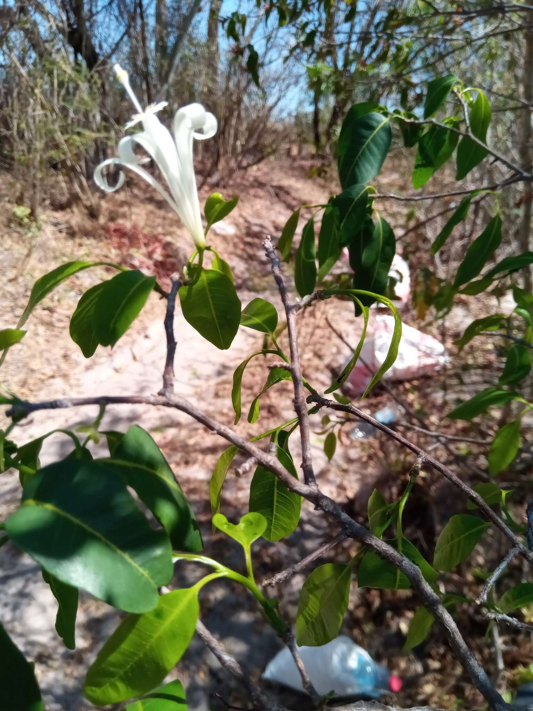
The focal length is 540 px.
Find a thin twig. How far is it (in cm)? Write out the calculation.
Position in the image: (304, 561)
Endpoints: (263, 584), (346, 535)
Apparent size = √((346 − 263)² + (584 − 535)²) = 96 px
Real size ≈ 5.4 cm
Depth = focal length × real size ÷ apparent size = 540 × 5.4 ÷ 96 = 30.4 cm
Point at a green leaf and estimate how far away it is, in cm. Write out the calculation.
Position in the image: (92, 534)
Endpoints: (27, 483), (156, 588)
Apparent size = √((156 − 27)² + (588 − 483)²) = 166 px
Real size ≈ 7.9 cm
Depth = focal length × real size ÷ apparent size = 540 × 7.9 ÷ 166 = 25.7 cm
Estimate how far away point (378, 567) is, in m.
0.371
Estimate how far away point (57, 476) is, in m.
0.266
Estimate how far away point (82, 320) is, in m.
0.367
